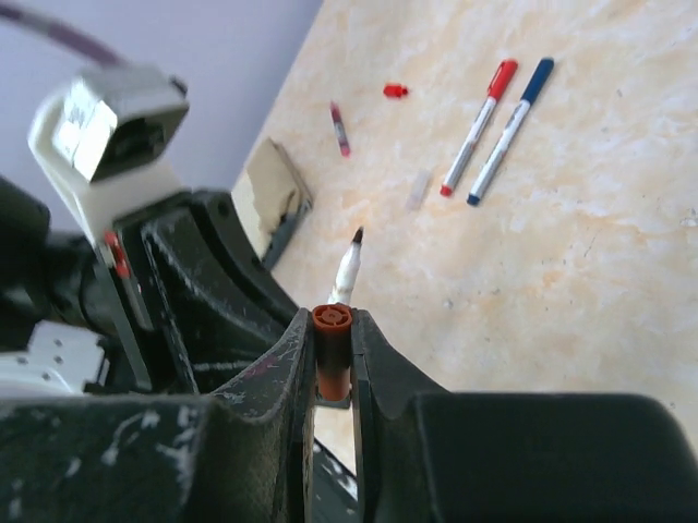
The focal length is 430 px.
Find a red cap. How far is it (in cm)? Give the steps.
Pixel: (503, 76)
Edges: (492, 96), (512, 59)
Size in pixels = √((512 − 492)² + (96 − 59)²) = 42 px
True size ≈ 4.0 cm
Distance from the camera = focal length × true size / size in pixels = 430 × 4.0 / 42 = 41.0 cm
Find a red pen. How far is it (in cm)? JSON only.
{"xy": [340, 133], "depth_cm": 55.8}
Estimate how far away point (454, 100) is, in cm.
43.8
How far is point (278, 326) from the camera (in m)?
0.203
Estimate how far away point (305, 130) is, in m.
0.640
